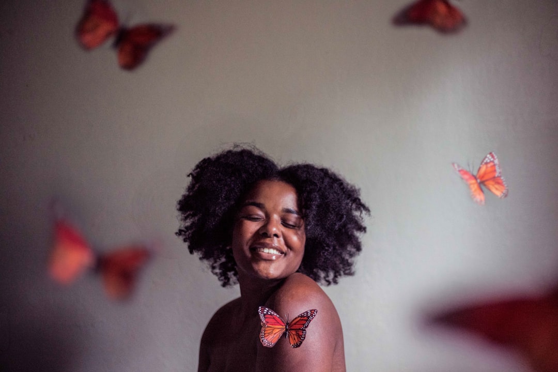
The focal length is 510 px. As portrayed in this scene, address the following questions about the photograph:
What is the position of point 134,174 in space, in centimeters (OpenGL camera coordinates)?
(-52, 4, -185)

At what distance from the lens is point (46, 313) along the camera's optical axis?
182 centimetres

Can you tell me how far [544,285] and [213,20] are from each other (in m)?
1.40

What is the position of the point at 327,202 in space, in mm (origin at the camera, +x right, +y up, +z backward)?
(130, -43, -1360)

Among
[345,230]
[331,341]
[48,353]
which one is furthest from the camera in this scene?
[48,353]

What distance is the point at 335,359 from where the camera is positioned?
3.97ft

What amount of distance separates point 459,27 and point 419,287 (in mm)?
833

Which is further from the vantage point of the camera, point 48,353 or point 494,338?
point 48,353

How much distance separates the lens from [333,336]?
3.73 ft

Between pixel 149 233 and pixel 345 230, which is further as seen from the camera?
pixel 149 233

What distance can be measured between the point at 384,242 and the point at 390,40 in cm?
67

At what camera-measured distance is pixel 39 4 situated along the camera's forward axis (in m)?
1.95

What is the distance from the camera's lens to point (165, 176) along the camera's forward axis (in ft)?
6.03

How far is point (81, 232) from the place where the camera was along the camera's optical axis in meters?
1.84

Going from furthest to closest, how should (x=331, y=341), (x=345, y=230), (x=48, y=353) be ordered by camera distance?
(x=48, y=353)
(x=345, y=230)
(x=331, y=341)

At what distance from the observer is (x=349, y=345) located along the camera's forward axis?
64.5 inches

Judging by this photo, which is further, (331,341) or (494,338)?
(494,338)

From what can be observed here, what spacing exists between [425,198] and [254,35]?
829 millimetres

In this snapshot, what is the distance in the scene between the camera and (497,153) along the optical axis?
154 centimetres

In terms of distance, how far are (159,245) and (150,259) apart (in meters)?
0.06

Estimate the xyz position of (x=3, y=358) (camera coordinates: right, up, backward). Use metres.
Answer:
(-0.98, -0.61, -1.82)

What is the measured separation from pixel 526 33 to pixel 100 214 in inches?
60.2

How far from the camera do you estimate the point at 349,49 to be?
1741 mm
